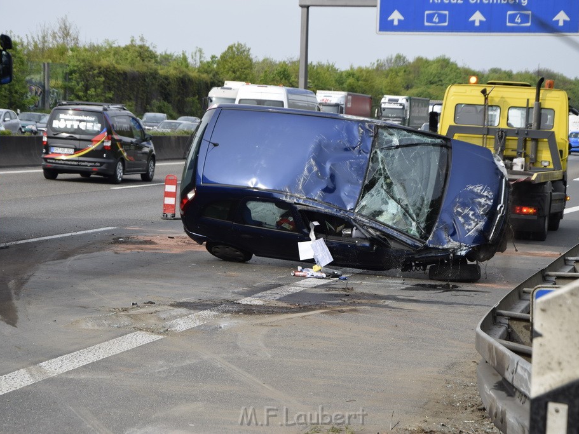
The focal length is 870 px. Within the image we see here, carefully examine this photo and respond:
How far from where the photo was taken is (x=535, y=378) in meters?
2.15

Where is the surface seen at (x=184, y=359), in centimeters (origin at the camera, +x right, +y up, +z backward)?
(-74, -101, -616)

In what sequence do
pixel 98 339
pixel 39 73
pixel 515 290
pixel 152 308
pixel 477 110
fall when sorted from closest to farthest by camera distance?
pixel 515 290 → pixel 98 339 → pixel 152 308 → pixel 477 110 → pixel 39 73

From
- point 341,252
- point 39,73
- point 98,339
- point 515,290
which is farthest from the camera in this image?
point 39,73

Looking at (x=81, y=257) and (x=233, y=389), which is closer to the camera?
(x=233, y=389)

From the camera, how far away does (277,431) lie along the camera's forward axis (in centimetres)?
477

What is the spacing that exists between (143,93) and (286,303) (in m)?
60.4

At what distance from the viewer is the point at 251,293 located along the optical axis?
891 cm

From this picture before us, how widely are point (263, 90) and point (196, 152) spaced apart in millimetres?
16197

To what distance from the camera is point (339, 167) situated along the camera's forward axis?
1029cm

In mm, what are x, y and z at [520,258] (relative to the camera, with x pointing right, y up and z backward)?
(3496, -634, -13053)

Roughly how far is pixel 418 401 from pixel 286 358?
1236 millimetres

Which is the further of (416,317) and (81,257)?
(81,257)

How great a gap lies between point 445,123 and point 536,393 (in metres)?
15.5

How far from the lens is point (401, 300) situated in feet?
28.9

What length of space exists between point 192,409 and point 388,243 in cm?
531

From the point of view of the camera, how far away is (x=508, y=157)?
53.7 feet

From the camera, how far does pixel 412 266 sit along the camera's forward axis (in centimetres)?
1020

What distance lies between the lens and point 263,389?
18.1ft

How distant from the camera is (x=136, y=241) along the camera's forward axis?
12.9 meters

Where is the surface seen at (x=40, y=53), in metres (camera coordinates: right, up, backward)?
(-20.56, 13.52, -72.05)

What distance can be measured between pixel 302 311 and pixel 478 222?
2968 millimetres
